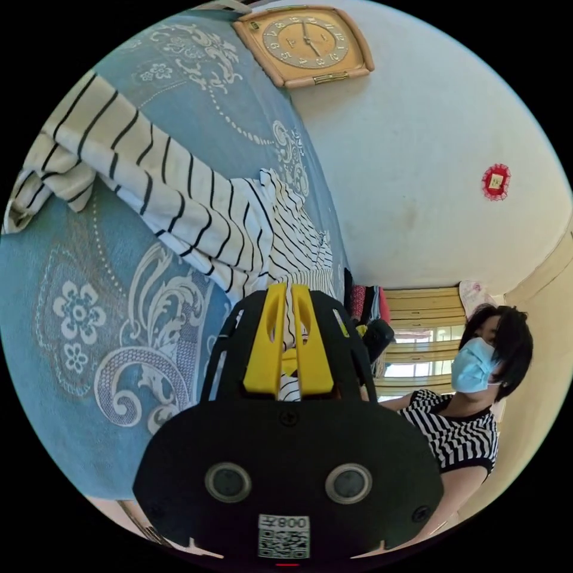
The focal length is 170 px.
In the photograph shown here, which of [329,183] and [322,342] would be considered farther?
[329,183]

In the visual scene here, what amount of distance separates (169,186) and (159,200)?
0.072 feet

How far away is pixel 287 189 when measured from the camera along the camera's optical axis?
0.344 meters

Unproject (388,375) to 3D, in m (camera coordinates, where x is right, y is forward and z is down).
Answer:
(1.173, 1.638, 0.981)

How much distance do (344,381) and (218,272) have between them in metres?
0.143

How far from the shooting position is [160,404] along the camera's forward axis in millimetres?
102

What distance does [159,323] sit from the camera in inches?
4.59

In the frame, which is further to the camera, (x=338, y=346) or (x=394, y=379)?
(x=394, y=379)

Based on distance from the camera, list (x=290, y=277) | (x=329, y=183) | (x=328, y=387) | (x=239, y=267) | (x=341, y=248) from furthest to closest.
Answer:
1. (x=341, y=248)
2. (x=329, y=183)
3. (x=290, y=277)
4. (x=239, y=267)
5. (x=328, y=387)

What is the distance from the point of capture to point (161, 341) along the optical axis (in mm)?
117

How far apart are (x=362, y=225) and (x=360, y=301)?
770 mm

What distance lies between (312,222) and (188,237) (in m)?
0.479

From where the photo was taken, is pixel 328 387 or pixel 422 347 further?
pixel 422 347

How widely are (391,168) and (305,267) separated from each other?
30.77 inches

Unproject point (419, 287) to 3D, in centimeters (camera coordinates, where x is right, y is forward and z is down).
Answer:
(173.8, 183.3, -5.2)

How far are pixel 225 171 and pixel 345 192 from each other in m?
0.890

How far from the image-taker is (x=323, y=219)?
687 millimetres

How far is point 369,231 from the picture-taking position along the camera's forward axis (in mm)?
1126

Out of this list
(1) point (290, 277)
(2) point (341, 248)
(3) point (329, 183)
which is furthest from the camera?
(2) point (341, 248)

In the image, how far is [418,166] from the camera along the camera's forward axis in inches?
22.42

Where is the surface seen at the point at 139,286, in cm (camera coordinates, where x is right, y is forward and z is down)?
(-12.0, 10.3, -0.4)

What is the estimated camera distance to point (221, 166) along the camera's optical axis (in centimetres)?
18.0

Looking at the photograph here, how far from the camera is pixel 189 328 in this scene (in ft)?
0.474
